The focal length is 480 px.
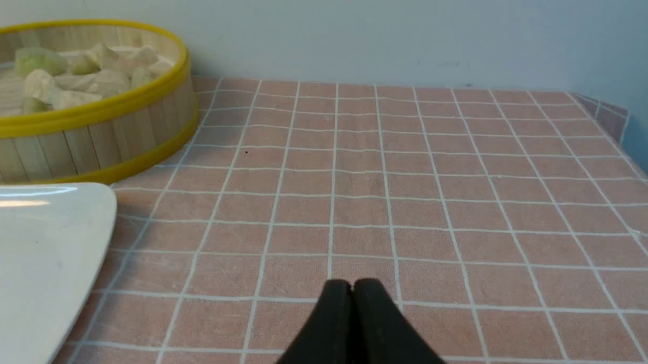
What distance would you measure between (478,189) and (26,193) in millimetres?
365

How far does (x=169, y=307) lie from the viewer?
0.304 metres

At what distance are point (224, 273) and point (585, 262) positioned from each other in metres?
0.257

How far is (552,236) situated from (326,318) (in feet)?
1.062

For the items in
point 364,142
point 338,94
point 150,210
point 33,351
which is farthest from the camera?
point 338,94

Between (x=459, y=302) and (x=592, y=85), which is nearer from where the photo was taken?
(x=459, y=302)

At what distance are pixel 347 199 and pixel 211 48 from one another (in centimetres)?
30.0

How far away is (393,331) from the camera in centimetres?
8.8

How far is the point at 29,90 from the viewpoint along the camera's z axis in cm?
47.8

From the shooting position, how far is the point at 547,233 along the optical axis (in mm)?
369

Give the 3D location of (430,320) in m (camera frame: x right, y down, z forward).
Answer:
(0.067, 0.087, 0.296)

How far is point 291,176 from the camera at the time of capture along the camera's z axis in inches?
16.91

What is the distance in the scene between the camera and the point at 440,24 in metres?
0.553

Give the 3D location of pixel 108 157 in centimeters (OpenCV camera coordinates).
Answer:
(-18.0, -2.0, 40.9)

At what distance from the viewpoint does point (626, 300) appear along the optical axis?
0.311 meters

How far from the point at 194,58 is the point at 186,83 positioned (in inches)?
5.47

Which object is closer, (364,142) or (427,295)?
(427,295)

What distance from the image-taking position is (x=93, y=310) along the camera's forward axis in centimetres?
30.2

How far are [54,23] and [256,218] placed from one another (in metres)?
0.369

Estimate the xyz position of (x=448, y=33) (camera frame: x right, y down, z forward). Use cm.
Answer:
(14.5, -17.3, 55.9)

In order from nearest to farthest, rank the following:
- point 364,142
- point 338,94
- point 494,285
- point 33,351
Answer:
point 33,351 < point 494,285 < point 364,142 < point 338,94

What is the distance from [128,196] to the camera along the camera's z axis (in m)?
0.403

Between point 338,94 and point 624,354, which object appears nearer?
point 624,354
